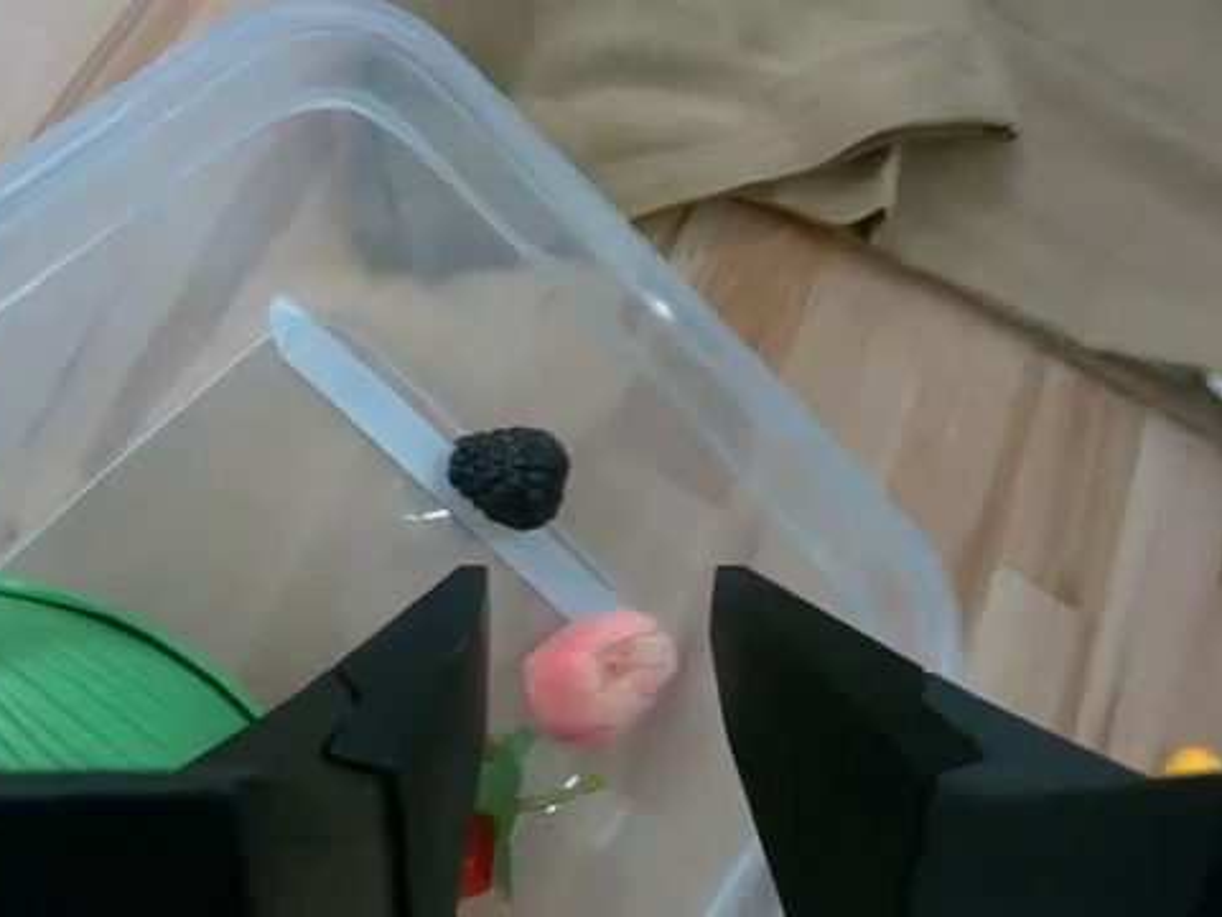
Operator: Does a 4 centimeters opening suffice to grasp the dark berry across its width?
A) No
B) Yes
Robot: B
Operator: Estimate depth: the dark berry.
A) 37.5 centimeters
B) 18.5 centimeters
Robot: B
